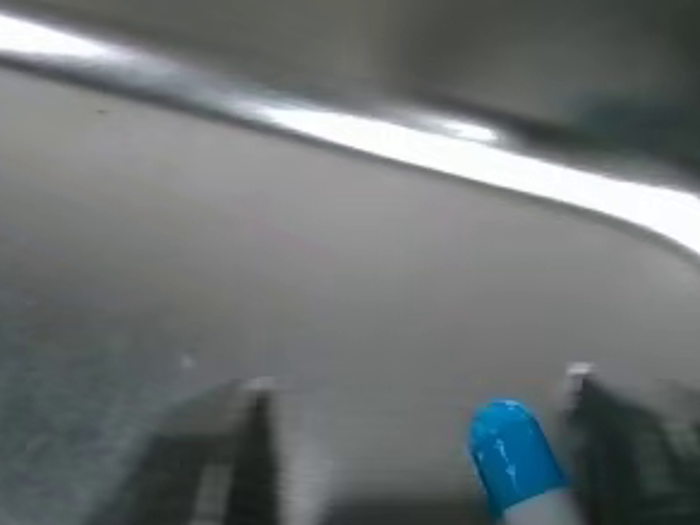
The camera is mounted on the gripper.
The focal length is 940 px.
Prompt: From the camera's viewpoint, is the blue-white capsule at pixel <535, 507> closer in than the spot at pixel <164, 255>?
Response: Yes.

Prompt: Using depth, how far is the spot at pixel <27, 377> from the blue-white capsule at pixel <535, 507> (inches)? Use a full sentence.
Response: The distance separating the spot at pixel <27, 377> and the blue-white capsule at pixel <535, 507> is roughly 2.3 inches.

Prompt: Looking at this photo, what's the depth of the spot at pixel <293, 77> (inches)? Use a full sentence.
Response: Looking through the camera, the spot at pixel <293, 77> is about 4.7 inches away.

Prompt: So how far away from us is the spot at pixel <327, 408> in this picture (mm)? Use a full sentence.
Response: The spot at pixel <327, 408> lies at roughly 105 millimetres from the camera.

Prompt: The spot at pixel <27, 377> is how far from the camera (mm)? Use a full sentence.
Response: Looking through the camera, the spot at pixel <27, 377> is about 107 millimetres away.

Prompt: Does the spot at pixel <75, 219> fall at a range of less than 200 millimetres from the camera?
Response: Yes.

